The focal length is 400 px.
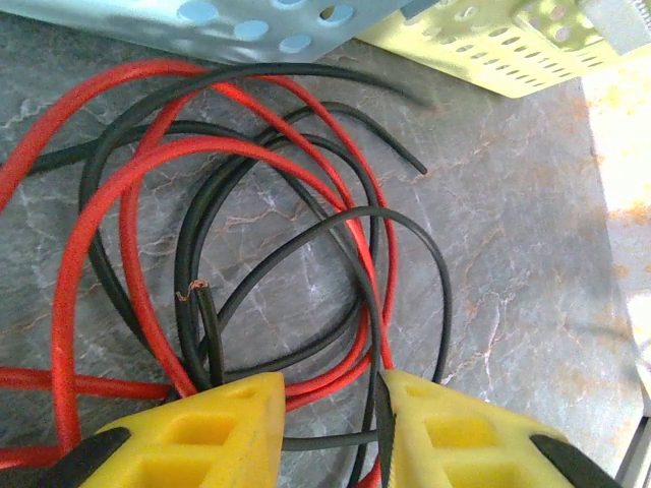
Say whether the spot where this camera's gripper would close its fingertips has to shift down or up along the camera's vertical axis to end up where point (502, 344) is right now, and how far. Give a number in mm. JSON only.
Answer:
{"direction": "down", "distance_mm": 20}

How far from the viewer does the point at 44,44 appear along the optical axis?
0.09 meters

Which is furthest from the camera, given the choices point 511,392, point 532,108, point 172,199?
point 532,108

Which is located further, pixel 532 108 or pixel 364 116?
pixel 532 108

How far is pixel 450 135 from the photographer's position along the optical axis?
0.21 meters

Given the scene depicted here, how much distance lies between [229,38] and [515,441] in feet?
0.35

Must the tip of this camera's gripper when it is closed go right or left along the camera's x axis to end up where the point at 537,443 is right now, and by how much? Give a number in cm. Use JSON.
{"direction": "right", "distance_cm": 3.2}

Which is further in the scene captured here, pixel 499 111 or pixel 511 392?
pixel 499 111

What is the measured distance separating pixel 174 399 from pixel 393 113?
0.15 m

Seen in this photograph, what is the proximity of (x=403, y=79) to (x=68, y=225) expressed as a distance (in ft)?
0.52

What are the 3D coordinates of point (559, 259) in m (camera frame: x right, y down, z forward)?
(0.186, 0.012, 0.309)

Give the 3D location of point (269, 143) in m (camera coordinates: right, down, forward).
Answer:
(-0.016, -0.031, 0.125)

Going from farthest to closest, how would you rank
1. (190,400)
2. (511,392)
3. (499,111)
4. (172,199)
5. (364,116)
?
(499,111) → (511,392) → (364,116) → (172,199) → (190,400)

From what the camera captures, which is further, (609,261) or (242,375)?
(609,261)

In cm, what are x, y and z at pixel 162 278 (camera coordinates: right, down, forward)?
(-3.9, 0.8, 9.8)

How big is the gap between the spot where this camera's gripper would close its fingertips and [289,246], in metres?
0.04

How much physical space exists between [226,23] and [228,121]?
2.9 cm

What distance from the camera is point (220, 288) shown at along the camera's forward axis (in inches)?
4.26

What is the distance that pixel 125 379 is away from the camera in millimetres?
89

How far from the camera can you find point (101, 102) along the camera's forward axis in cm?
9.4

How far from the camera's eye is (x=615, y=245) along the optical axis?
0.49m

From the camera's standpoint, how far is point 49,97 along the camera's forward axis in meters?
0.09

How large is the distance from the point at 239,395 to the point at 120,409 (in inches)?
1.16

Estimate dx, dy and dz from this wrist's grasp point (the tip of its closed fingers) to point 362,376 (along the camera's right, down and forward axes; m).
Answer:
(0.014, 0.012, 0.047)

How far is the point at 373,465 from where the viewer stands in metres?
0.13

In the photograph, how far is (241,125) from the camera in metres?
0.12

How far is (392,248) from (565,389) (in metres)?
0.21
